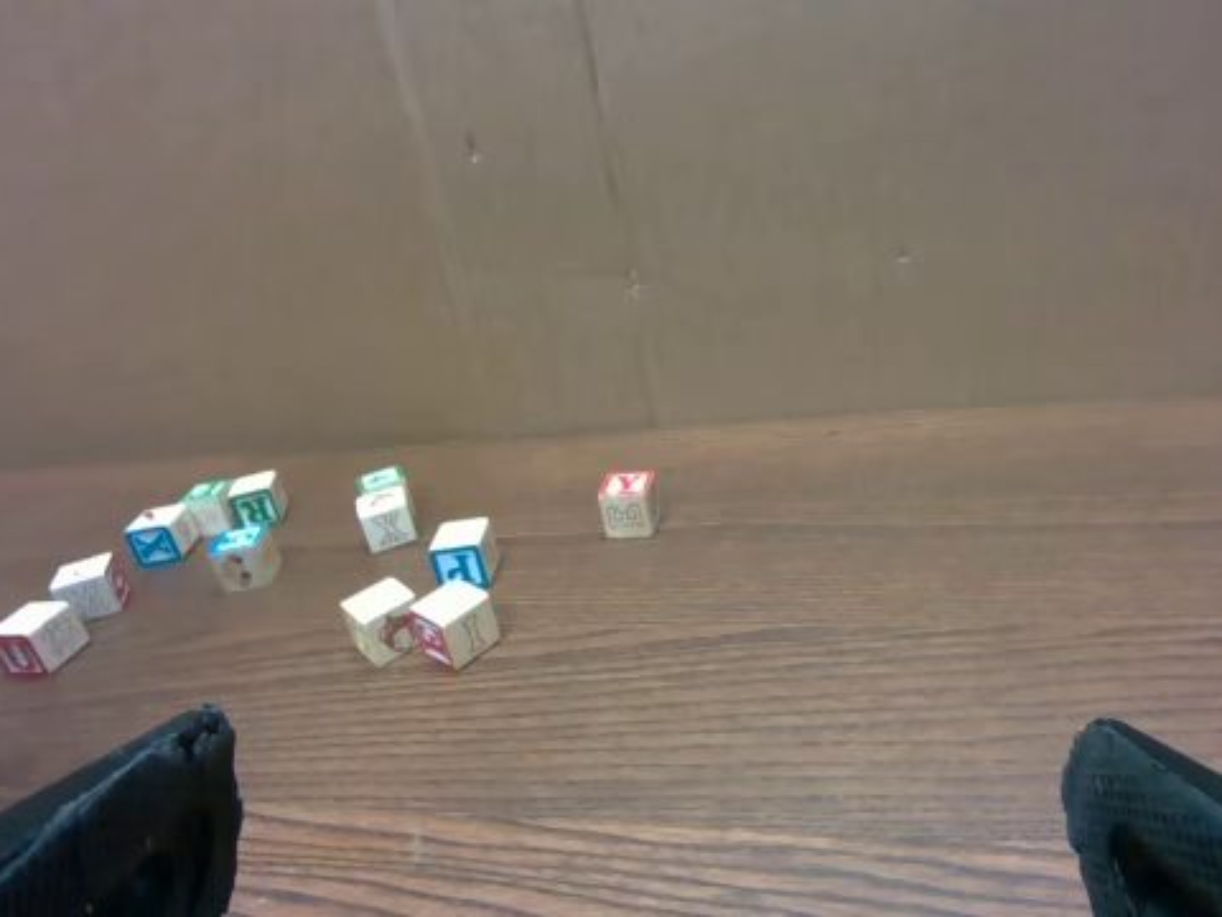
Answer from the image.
- Confirm or deny: the small white letter cube at column 378, row 610 is wider than 70 mm.
- Nope
- Distance of the small white letter cube at column 378, row 610 from the lens? No need to be exact.
- The depth is 425 mm.
